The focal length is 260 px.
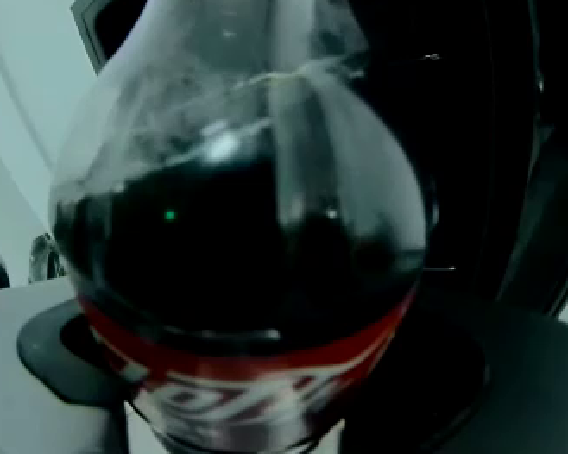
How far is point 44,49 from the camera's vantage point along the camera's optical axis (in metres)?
0.353

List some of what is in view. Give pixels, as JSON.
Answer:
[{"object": "cola bottle", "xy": [247, 218]}]

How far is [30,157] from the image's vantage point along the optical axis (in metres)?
0.443

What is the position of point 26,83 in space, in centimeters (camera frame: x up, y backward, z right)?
(28.2, -36.6, -59.5)

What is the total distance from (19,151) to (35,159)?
0.044m

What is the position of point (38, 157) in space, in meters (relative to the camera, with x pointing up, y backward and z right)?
(0.122, -0.456, -0.587)

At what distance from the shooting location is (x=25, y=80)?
1.181 feet

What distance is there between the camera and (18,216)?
63.1cm

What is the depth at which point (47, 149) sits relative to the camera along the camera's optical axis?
461mm

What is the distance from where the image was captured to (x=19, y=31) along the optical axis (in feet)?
0.978

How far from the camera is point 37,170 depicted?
0.465 metres

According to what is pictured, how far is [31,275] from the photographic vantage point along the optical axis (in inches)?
26.36
